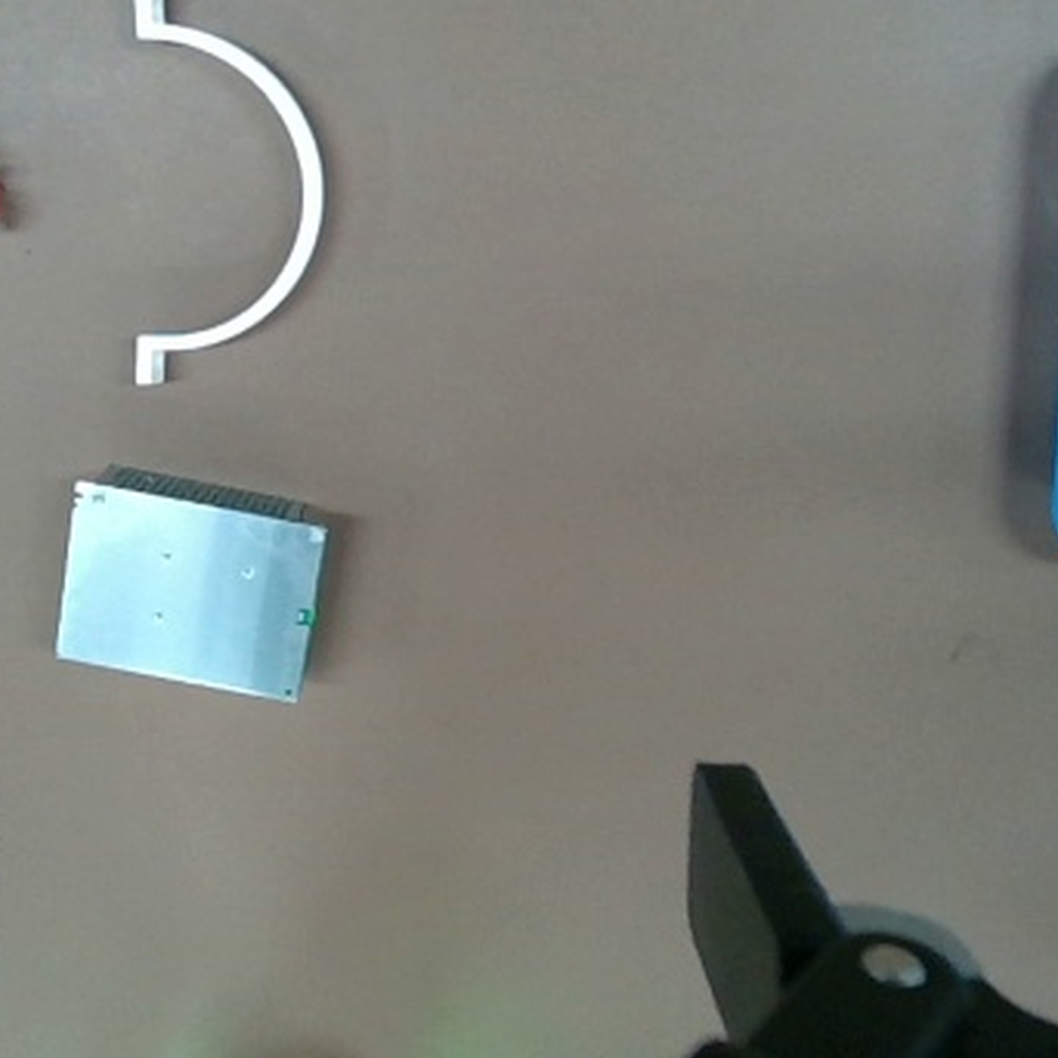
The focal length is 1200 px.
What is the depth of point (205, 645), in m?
0.624
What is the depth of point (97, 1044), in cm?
71.7
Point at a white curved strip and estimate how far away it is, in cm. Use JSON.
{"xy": [150, 4], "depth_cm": 58.5}
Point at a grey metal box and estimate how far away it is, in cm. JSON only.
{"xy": [193, 580], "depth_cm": 61.7}
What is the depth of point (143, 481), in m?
0.636
